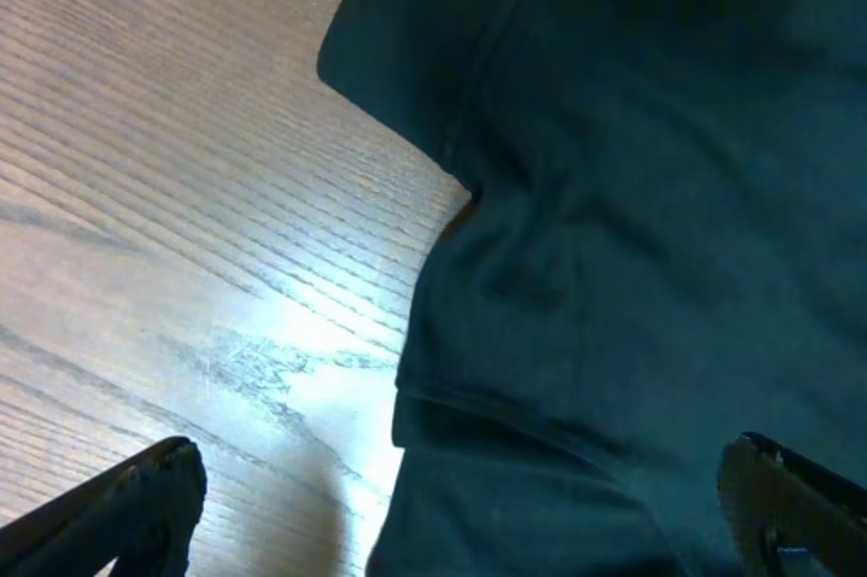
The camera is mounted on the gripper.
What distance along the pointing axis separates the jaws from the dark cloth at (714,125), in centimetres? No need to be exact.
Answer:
17 centimetres
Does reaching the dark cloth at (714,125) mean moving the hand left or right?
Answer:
right
